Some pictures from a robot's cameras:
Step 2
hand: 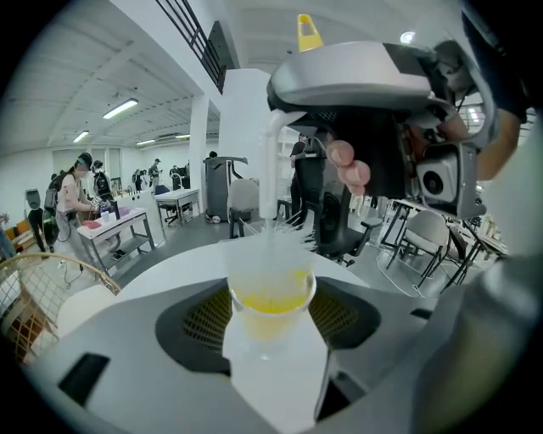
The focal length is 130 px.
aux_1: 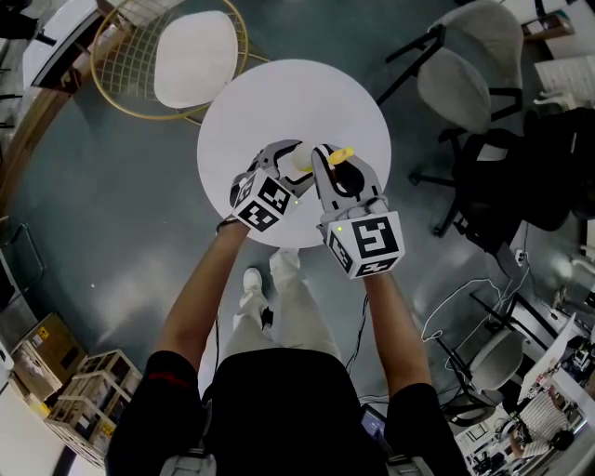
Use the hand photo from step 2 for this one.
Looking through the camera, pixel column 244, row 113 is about 2.60 m away.
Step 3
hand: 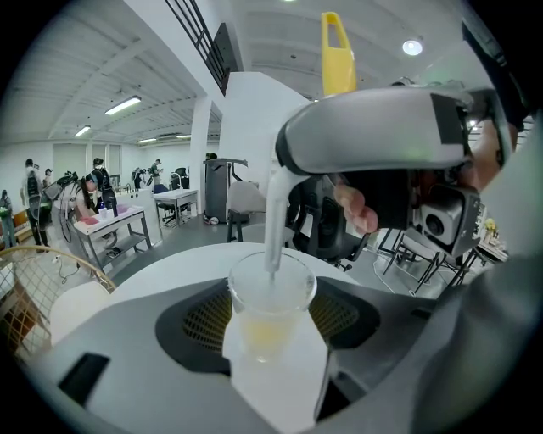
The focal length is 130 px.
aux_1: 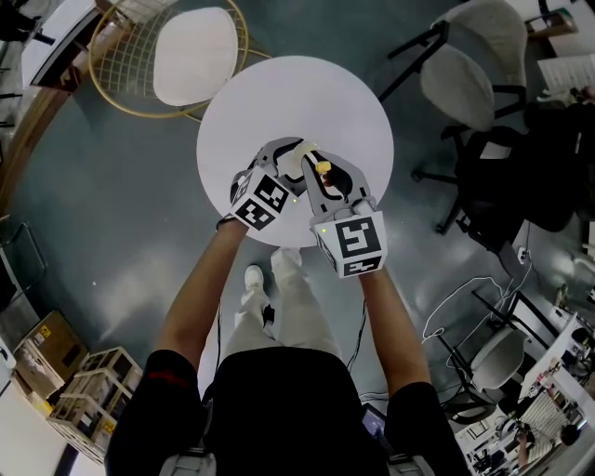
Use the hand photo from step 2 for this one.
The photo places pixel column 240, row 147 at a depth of 2.86 m.
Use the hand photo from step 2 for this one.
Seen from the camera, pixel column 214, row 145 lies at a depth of 4.72 m.
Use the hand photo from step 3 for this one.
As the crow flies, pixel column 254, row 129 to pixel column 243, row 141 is 0.40 m.
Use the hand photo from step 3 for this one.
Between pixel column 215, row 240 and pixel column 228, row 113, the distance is 3.12 m.
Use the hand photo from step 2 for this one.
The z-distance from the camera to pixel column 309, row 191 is 0.88 m.
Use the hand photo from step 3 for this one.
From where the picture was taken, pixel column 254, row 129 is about 2.76 m away.
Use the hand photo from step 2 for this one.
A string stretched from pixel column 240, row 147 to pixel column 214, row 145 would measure 2.78 m.
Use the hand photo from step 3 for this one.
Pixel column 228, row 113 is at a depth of 2.61 m.
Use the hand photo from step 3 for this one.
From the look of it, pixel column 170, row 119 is 2.85 m from the camera.
